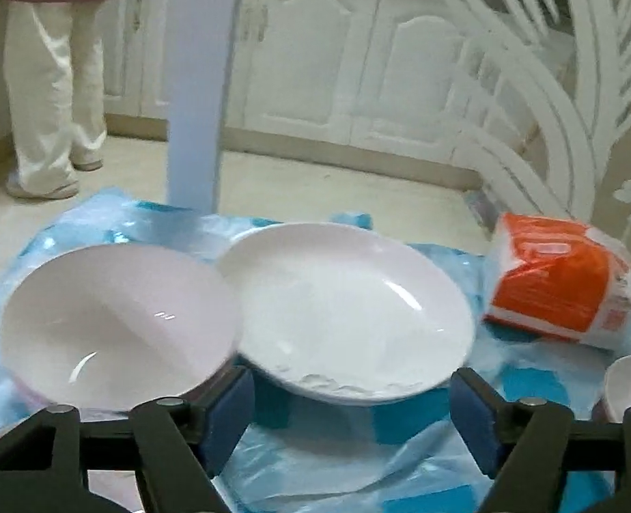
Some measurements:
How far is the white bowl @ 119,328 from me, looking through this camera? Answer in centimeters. It's 25.2 cm away.
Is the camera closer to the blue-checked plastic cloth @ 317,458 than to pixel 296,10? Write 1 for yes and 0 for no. 1
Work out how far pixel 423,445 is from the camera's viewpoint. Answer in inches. That's 9.7 in.
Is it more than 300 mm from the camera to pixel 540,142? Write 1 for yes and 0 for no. 1
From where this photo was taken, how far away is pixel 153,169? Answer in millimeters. The depth is 1465 mm.
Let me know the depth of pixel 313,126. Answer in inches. I'd estimate 16.7 in.
